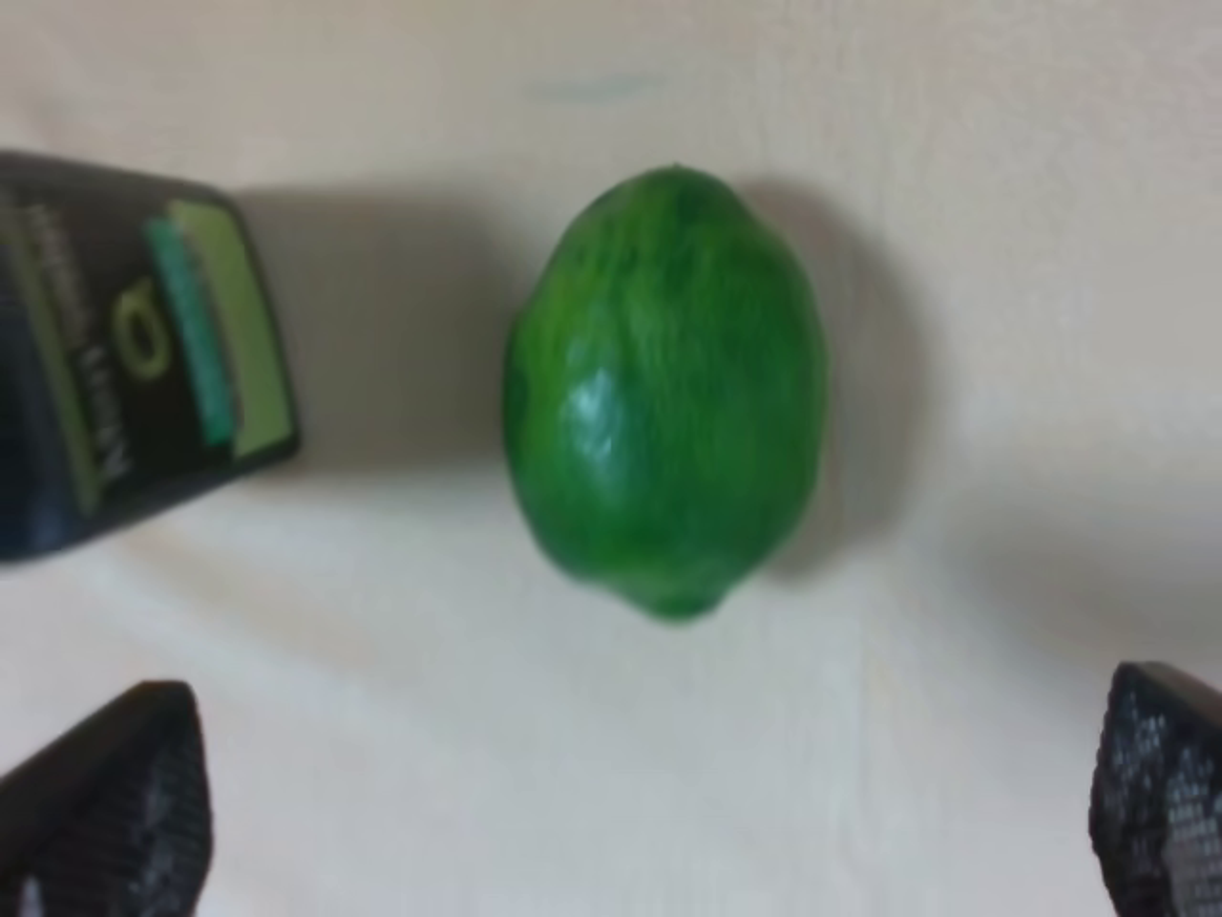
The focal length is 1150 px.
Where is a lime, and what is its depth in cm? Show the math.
Pixel: (667, 392)
Edges: (571, 574), (765, 225)
Apparent size = √((765 - 571)² + (574 - 225)²) = 399 px
True size ≈ 7.4 cm
Distance from the camera = focal length · true size / apparent size = 1150 · 7.4 / 399 = 21.3 cm
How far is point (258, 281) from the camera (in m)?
0.253
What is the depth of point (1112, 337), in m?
0.245
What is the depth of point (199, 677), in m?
0.278
